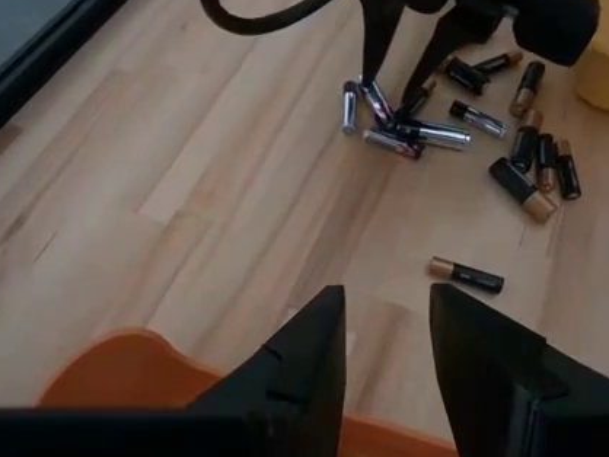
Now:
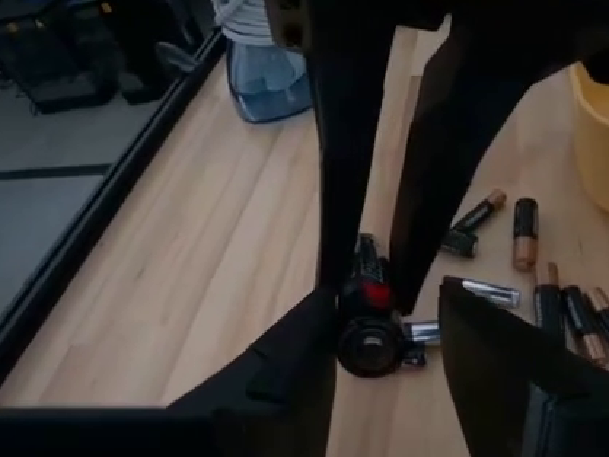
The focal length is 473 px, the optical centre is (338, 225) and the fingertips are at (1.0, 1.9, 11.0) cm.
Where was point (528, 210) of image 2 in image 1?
[536, 71]
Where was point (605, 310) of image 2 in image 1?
[565, 156]
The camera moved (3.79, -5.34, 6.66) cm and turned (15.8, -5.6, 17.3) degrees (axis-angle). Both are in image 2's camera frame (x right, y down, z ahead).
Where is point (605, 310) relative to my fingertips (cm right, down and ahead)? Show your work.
Match in image 1: (565, 156)
Lens distortion: small
Corrected for the turn = (565, 156) rotated by (-15.8, 5.6, -17.3) degrees = (606, 212)
Shift in y = 212 - 310 = -98 px
Pixels from centre = 212 - 225 = -13 px
Depth = (focal length × move down - pixels from centre × move ahead) / shift = (473 × (-5.34) - (-13) × 6.66) / (-98) = (-2525.82 - (-86.58)) / (-98) = -2439.24 / (-98) = 24.9 cm
Right of the camera = (x - centre x) × depth / focal length = (605 - 338) × 24.9 / 473 = 14.1 cm
Down from the camera = (y - centre y) × depth / focal length = (310 - 225) × 24.9 / 473 = 4.5 cm
From the fingertips = (right, down, depth) - fingertips = (14.1, 4.5, 24.9) - (1.0, 1.9, 11.0) = (13.1, 2.6, 13.9) cm
If I closed now, would that point be between the fingertips? no
